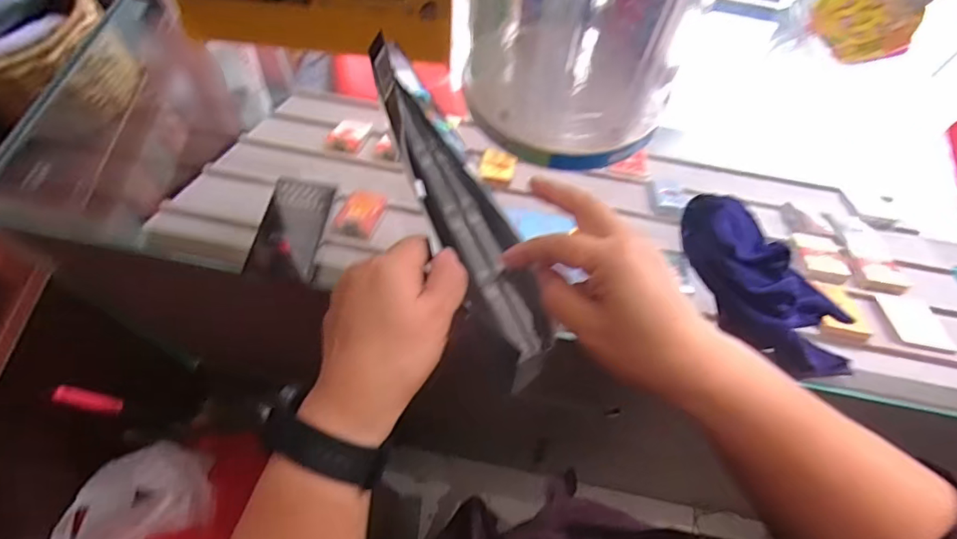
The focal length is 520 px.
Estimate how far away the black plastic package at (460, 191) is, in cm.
36.6
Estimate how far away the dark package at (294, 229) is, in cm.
45.5
